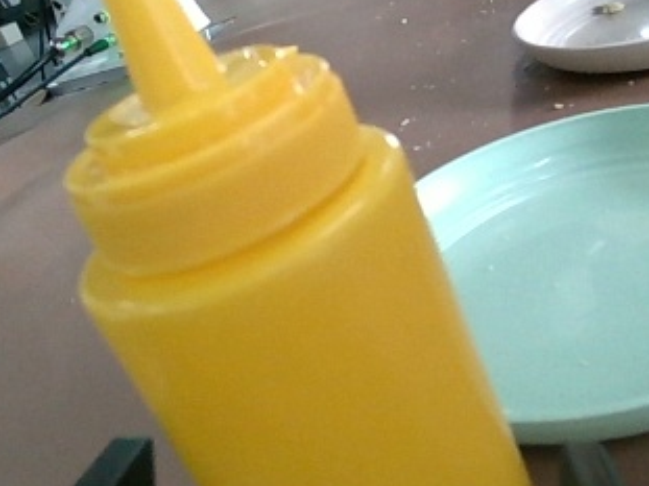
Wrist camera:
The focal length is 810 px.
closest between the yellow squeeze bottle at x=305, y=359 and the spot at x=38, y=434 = yellow squeeze bottle at x=305, y=359
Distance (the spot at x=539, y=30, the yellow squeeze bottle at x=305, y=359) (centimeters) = 48.1
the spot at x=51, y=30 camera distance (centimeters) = 114.9
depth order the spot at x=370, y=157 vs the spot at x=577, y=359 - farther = spot at x=577, y=359
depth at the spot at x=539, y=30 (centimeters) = 52.8
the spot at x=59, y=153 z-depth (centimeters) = 79.1
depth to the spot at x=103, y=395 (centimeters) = 36.9
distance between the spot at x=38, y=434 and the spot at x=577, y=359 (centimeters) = 22.9
